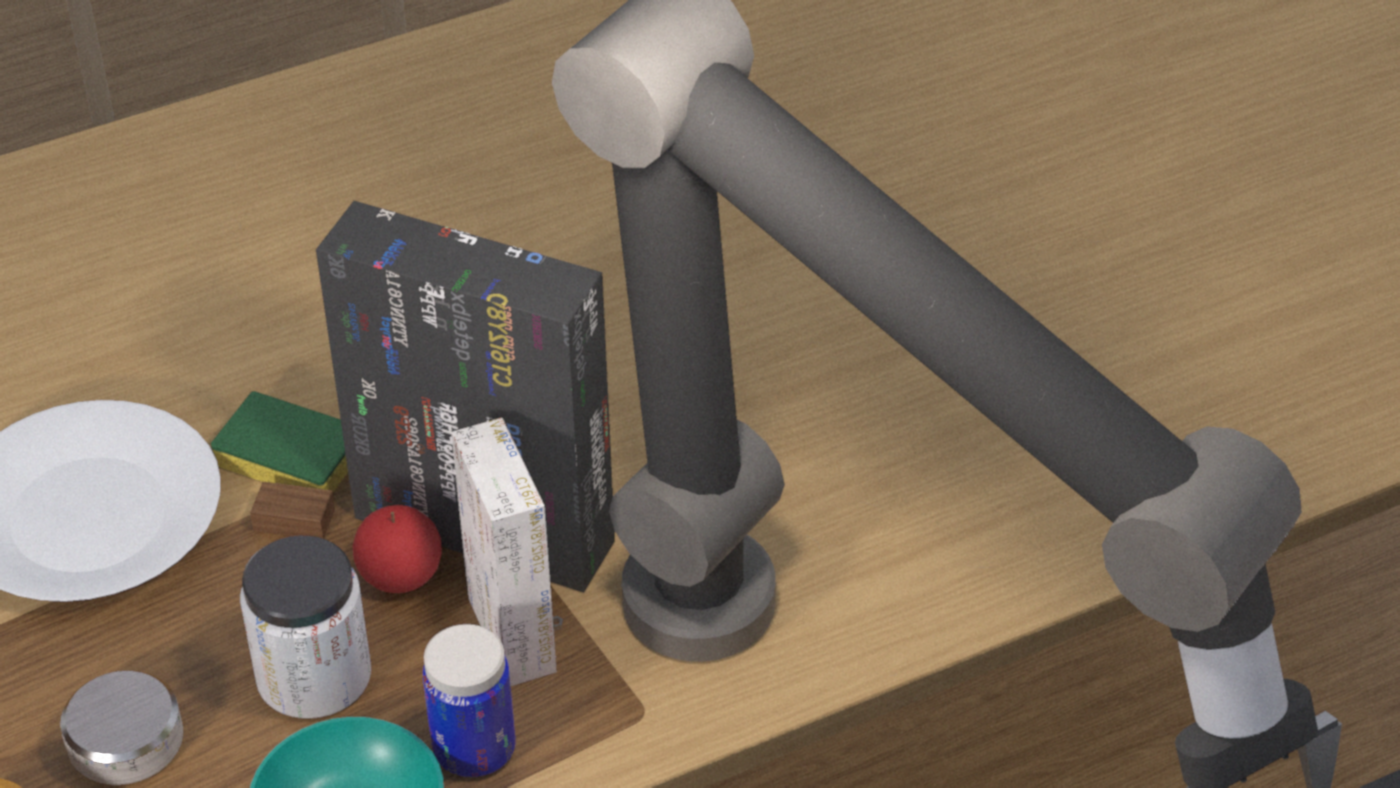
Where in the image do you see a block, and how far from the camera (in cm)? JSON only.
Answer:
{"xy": [292, 510], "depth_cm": 216.1}

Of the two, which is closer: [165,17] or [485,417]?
[485,417]

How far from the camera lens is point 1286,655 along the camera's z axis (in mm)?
2876

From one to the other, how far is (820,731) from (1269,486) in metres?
0.467

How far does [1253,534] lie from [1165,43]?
0.988 metres

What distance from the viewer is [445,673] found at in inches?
76.21

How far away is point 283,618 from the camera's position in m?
1.964

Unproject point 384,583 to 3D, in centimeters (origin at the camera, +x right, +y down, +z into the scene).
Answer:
(-24.0, 14.4, 210.0)

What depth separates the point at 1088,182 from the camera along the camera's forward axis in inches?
96.91

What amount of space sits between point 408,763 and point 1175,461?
0.619 metres

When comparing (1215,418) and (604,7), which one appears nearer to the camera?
(1215,418)

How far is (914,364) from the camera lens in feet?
7.553

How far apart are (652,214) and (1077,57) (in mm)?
891

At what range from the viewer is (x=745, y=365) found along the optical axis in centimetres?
230.3

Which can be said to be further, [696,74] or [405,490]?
[405,490]

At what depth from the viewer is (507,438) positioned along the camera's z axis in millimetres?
1987

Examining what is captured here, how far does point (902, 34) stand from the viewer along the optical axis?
2613mm

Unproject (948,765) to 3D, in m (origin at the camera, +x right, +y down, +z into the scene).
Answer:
(0.251, 0.375, 2.781)

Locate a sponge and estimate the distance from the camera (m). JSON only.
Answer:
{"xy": [282, 444], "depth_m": 2.208}
